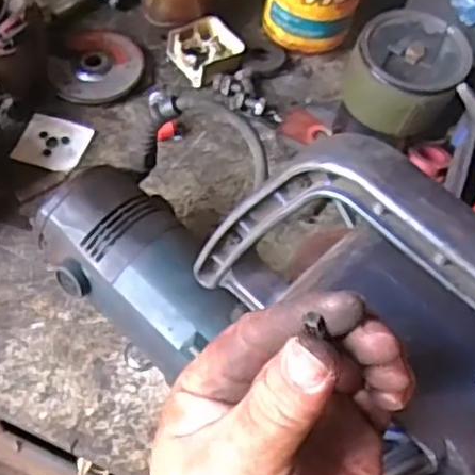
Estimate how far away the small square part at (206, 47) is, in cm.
70.2
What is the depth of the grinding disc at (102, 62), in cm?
70.3
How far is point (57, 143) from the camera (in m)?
0.648
